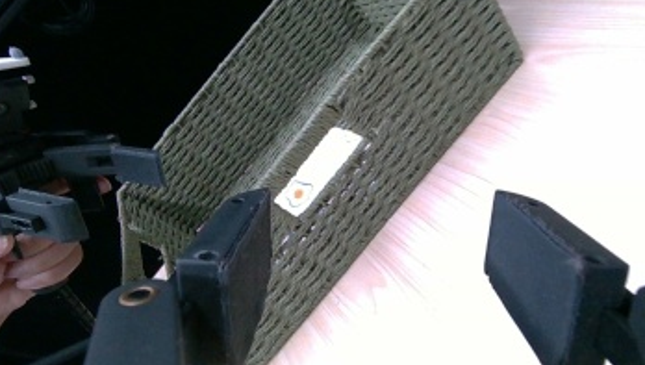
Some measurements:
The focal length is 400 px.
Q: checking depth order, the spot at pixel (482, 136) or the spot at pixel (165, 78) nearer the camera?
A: the spot at pixel (482, 136)
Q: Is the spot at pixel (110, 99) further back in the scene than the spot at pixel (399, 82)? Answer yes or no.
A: yes
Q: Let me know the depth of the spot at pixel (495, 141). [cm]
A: 32.2 centimetres
